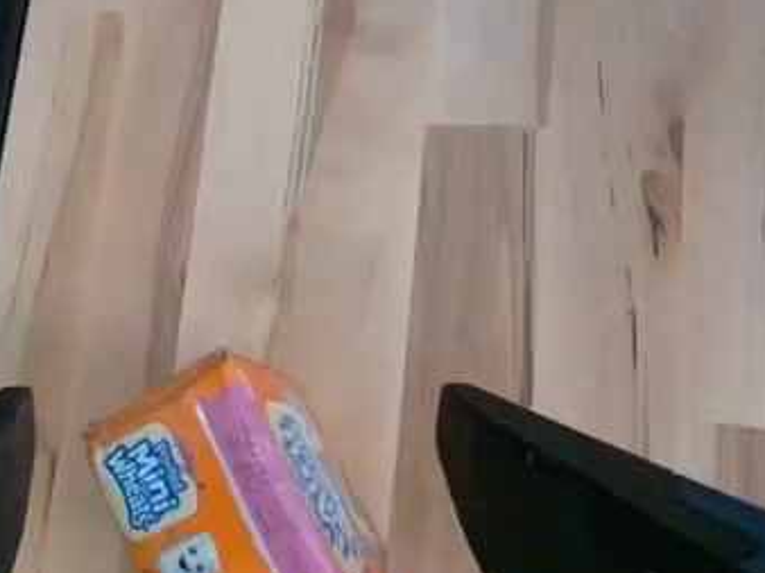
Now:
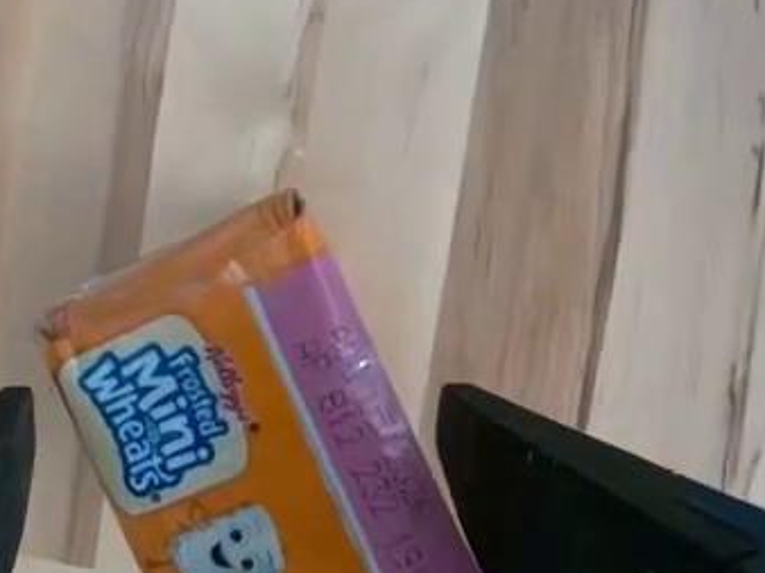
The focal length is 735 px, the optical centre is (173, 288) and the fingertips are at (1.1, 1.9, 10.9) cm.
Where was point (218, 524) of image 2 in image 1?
[182, 544]
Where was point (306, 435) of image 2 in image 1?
[230, 488]
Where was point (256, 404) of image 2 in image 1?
[202, 471]
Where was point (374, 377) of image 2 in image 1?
[271, 452]
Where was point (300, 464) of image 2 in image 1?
[228, 505]
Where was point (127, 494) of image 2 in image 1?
[131, 529]
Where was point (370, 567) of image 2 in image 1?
[271, 568]
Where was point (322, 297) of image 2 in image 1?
[235, 407]
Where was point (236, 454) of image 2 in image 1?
[191, 501]
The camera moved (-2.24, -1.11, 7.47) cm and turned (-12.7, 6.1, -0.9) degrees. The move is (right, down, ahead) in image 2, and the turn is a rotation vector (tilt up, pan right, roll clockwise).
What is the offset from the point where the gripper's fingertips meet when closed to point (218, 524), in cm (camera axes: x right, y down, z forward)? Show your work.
Match in image 1: (182, 544)
Lens distortion: small
Corrected for the turn = (182, 544) rotated by (12.7, -6.1, 0.9) degrees = (102, 372)
Disparity in y = 372 - 524 = -152 px
Pixels from centre = 372 - 288 = 84 px
Depth = (focal length × move down - pixels from centre × move ahead) / disparity = (735 × (-1.11) - 84 × 7.47) / (-152) = (-815.85 - 627.48) / (-152) = -1443.33 / (-152) = 9.5 cm
Right of the camera = (x - centre x) × depth / focal length = (218 - 173) × 9.5 / 735 = 0.6 cm
Down from the camera = (y - centre y) × depth / focal length = (524 - 288) × 9.5 / 735 = 3.1 cm
Offset = (right, down, depth) - fingertips = (0.6, 3.1, 9.5) - (1.1, 1.9, 10.9) = (-0.5, 1.2, -1.4) cm
Is that point where the fingertips would close? yes
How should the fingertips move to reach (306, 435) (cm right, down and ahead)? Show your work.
Match in image 1: (230, 488)
Lens distortion: small
Corrected for the turn = (230, 488) rotated by (12.7, -6.1, 0.9) degrees = (149, 320)
Disparity in x = 149 - 306 = -157 px
Pixels from centre = 149 - 173 = -24 px
Depth = (focal length × move right - pixels from centre × move ahead) / disparity = (735 × (-2.24) - (-24) × 7.47) / (-157) = (-1646.4 - (-179.28)) / (-157) = -1467.12 / (-157) = 9.3 cm
Right of the camera = (x - centre x) × depth / focal length = (306 - 173) × 9.3 / 735 = 1.7 cm
Down from the camera = (y - centre y) × depth / focal length = (435 - 288) × 9.3 / 735 = 1.9 cm
Offset = (right, down, depth) - fingertips = (1.7, 1.9, 9.3) - (1.1, 1.9, 10.9) = (0.6, 0.0, -1.6) cm
Is that point where the fingertips would close? yes
